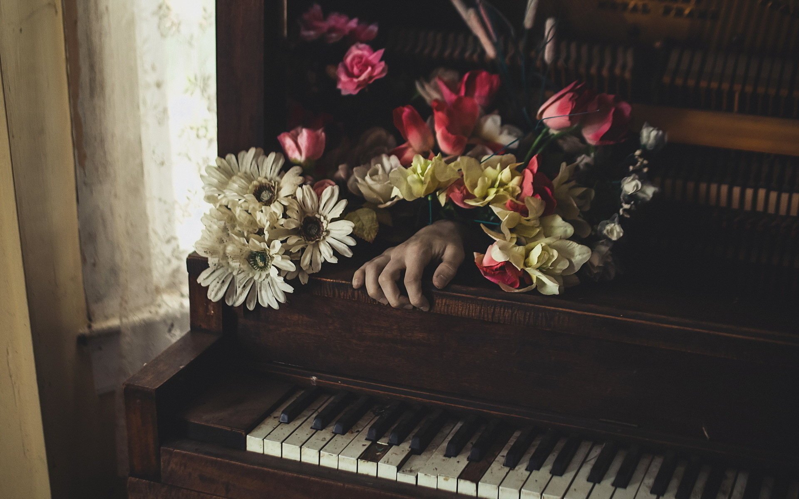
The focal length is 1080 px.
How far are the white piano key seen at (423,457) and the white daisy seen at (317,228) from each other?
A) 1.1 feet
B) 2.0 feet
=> A)
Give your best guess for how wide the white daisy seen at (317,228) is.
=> 0.3 feet
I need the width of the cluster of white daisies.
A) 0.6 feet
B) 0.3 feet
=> A)
